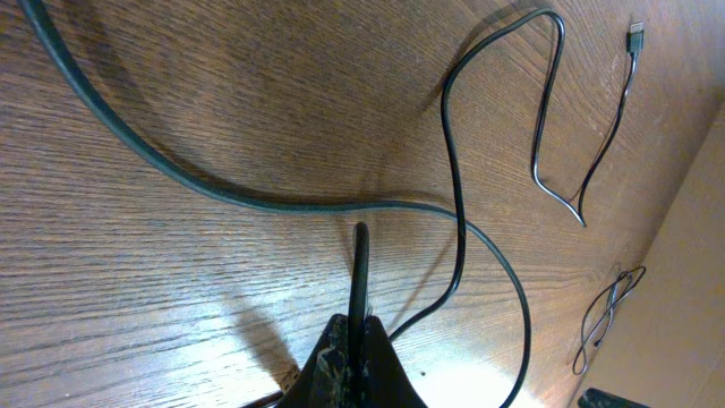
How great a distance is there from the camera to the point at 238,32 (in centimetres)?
10.9

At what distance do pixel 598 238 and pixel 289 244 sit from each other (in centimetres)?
46.7

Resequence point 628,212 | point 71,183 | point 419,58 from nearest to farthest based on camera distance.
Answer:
point 71,183 < point 419,58 < point 628,212

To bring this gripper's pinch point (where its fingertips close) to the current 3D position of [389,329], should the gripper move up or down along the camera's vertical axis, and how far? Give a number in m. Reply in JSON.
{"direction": "down", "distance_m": 0.041}

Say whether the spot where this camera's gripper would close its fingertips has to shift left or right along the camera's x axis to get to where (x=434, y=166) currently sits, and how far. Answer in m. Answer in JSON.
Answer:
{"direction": "right", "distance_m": 0.038}

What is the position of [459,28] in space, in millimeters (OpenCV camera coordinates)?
(44, -81, 169)

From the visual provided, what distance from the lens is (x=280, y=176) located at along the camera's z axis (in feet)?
0.44

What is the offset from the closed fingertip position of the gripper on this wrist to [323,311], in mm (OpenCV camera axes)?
(-18, 17, 82)

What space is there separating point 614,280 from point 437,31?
686mm

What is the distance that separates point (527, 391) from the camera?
0.52 m

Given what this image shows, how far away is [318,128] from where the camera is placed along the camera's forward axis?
138 millimetres

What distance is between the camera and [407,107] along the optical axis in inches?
6.49

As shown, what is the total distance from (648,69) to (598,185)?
0.12 m

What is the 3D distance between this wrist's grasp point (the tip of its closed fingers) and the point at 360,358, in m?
0.02

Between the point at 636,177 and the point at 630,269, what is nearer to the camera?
the point at 636,177

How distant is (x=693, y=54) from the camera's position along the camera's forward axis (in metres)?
0.46

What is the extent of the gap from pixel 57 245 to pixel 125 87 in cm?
4.6

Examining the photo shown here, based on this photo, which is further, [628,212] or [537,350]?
[628,212]

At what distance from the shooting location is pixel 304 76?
12.7cm

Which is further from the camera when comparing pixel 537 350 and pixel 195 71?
pixel 537 350

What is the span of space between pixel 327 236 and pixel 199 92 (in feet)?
0.26

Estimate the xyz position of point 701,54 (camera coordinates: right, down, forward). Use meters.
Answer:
(0.449, -0.199, 0.484)

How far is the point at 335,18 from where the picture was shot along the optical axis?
0.13m

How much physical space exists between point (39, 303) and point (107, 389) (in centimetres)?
4.0

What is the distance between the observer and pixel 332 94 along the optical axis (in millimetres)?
137

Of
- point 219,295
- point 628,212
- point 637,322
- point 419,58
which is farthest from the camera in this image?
point 637,322

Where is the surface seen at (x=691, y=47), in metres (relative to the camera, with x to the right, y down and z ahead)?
(0.397, -0.191, 0.441)
